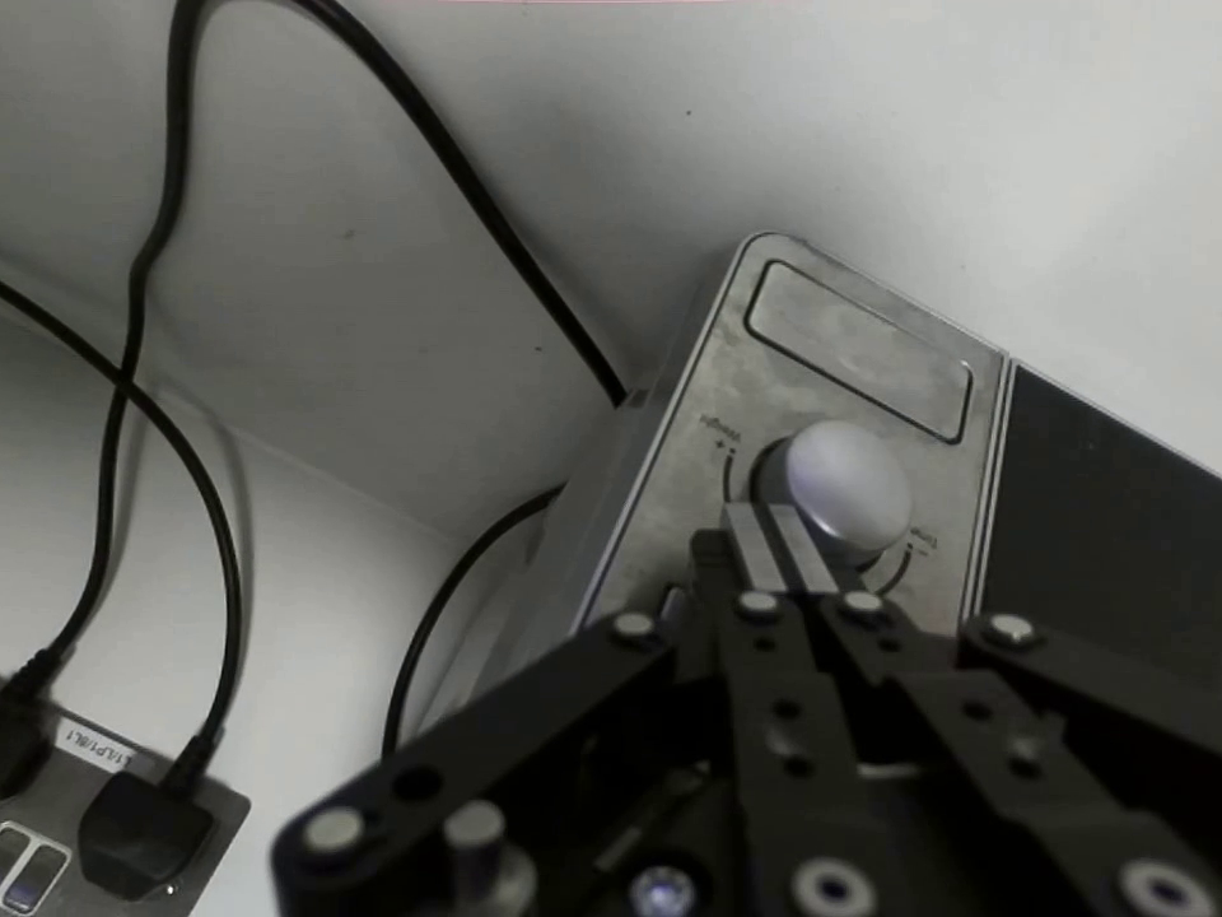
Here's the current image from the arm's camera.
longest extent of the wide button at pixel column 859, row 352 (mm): 60
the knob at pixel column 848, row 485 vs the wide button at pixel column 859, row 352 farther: wide button
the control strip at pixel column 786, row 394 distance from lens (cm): 20
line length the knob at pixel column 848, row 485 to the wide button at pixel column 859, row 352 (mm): 49
